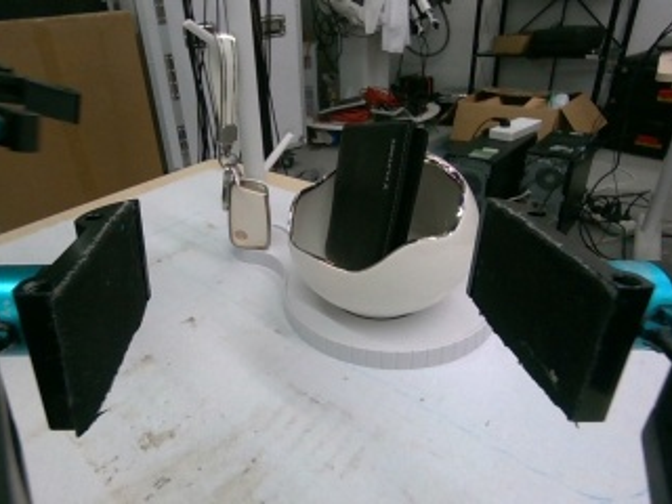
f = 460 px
true width of the fob at column 248, row 211 (cm): 4
more remote of the fob at column 248, row 211 and the bowl at column 383, row 265: fob
the fob at column 248, row 211 real-world length (cm): 7
